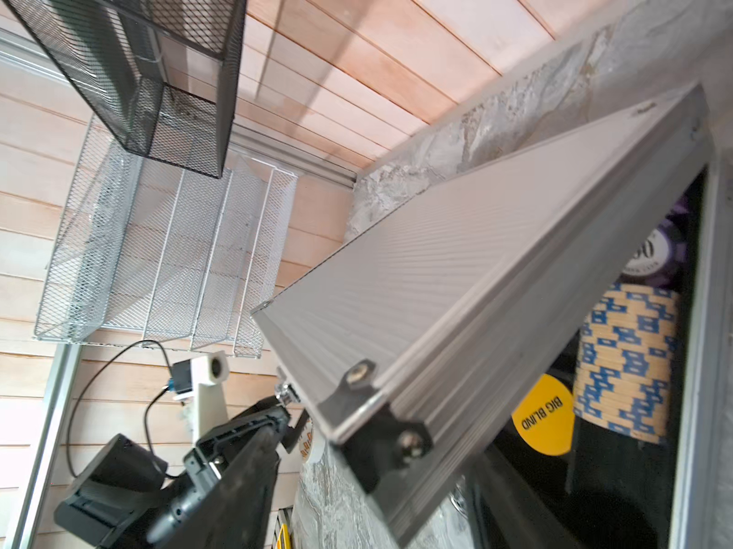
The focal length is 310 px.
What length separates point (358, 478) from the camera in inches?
2.55

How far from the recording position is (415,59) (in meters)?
0.38

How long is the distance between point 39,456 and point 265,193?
533 millimetres

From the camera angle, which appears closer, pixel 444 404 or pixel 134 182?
pixel 444 404

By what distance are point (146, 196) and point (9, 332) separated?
279 mm

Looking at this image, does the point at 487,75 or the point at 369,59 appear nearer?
the point at 487,75

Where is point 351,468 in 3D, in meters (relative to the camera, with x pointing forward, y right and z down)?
(0.064, -0.003, 0.037)

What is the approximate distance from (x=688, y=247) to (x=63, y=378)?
762mm

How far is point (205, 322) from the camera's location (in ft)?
1.92

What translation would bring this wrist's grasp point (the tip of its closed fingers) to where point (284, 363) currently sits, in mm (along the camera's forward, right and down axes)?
(9, -30, -22)

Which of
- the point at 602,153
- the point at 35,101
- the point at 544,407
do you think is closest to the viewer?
the point at 602,153

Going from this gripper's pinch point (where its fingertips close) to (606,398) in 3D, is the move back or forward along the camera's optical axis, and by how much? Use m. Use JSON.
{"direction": "forward", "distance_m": 0.063}

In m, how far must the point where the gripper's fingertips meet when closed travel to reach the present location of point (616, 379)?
0.14

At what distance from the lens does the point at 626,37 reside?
0.22m

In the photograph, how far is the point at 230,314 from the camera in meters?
0.60

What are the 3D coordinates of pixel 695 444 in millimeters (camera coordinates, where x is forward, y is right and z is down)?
(148, 160, 77)

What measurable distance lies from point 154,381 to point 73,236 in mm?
260

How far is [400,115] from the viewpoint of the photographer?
47.6 cm

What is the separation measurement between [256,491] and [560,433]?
210 millimetres

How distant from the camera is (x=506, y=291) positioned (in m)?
0.08

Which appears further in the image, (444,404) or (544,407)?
(544,407)

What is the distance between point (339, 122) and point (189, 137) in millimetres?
238

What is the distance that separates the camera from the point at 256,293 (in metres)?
0.61

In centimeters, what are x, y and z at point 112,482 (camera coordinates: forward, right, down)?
(28.4, -23.1, 17.7)

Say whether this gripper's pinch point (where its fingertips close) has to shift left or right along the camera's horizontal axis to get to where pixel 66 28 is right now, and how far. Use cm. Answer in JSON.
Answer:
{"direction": "left", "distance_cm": 21.2}

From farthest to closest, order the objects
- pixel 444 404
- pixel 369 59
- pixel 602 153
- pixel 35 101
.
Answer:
pixel 35 101
pixel 369 59
pixel 602 153
pixel 444 404

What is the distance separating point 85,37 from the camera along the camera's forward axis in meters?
0.23
